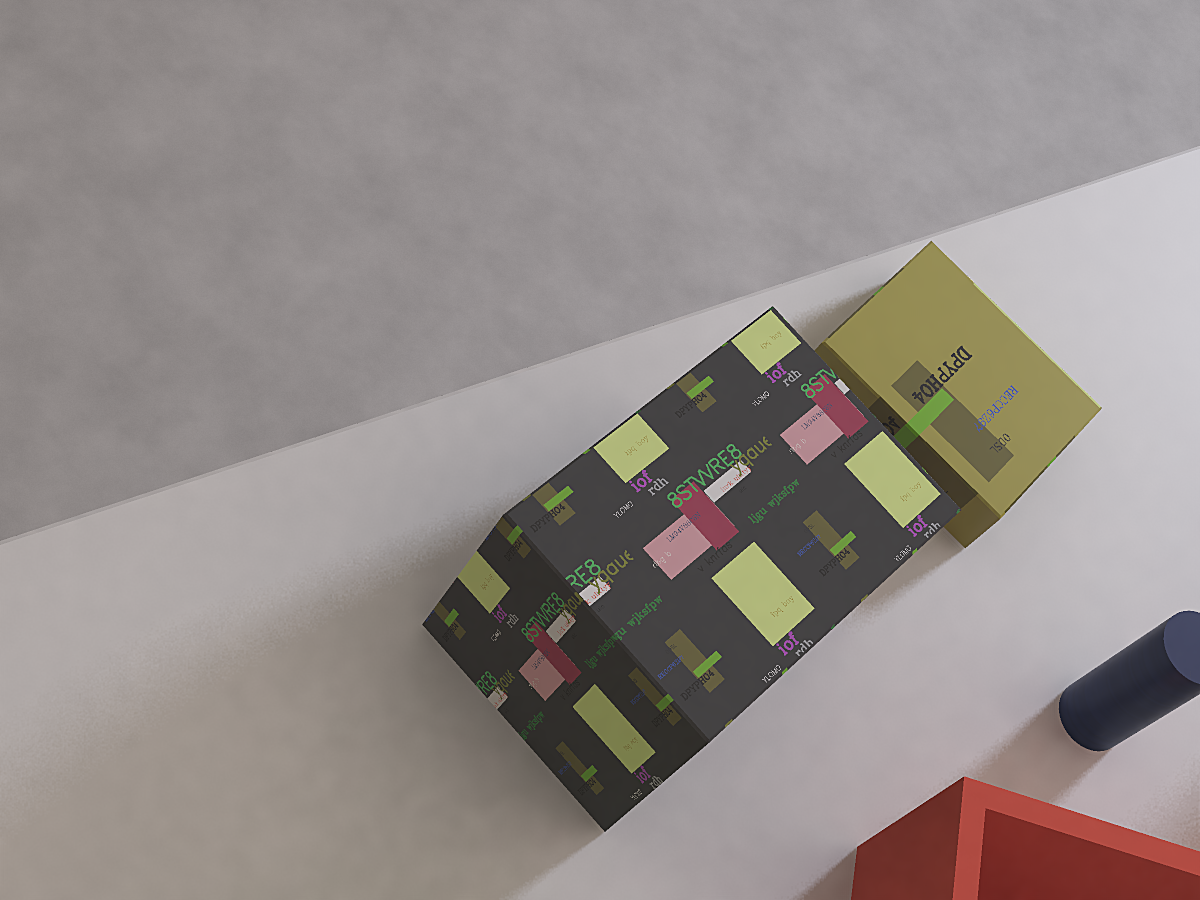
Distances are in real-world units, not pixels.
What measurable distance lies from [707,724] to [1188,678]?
18.8 cm

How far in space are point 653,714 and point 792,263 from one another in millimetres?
1206

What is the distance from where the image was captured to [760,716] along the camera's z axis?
75.2cm

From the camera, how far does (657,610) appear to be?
0.653 meters

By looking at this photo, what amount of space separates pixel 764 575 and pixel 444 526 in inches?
4.91

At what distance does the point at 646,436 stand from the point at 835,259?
1.190m

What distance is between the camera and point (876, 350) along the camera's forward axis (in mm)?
804

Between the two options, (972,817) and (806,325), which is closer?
(972,817)

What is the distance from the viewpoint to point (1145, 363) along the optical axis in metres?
0.884

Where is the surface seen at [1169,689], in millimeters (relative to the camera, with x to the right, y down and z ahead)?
(191, 80, 744)

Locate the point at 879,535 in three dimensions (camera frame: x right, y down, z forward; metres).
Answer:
(0.087, 0.027, 0.693)

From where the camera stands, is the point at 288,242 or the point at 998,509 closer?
the point at 998,509

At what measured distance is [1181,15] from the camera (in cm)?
212.7

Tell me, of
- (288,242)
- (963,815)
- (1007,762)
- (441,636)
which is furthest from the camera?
(288,242)

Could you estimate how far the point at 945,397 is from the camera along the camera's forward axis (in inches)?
31.69

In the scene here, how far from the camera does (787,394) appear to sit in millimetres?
704

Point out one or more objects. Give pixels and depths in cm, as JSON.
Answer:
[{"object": "cylinder", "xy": [1135, 685], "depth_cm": 75.4}]

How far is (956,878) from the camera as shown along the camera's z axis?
66.4 centimetres
